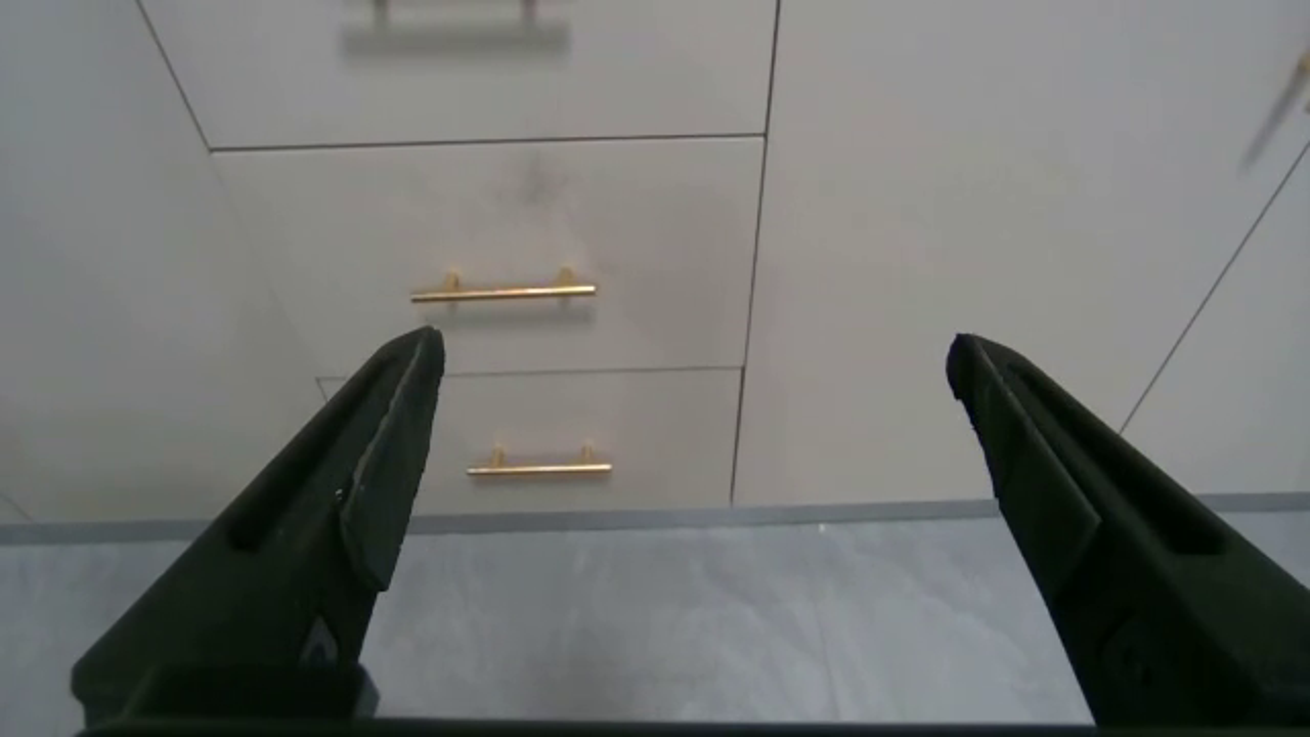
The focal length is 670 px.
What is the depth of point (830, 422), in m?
0.728
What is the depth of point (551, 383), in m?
0.674
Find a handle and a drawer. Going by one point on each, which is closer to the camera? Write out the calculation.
Handle: pixel (584, 467), depth ≈ 73.2 cm
Drawer: pixel (629, 211), depth ≈ 54.8 cm
Depths: 54.8 < 73.2
Closer to the camera: drawer
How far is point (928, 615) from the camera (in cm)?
79.8
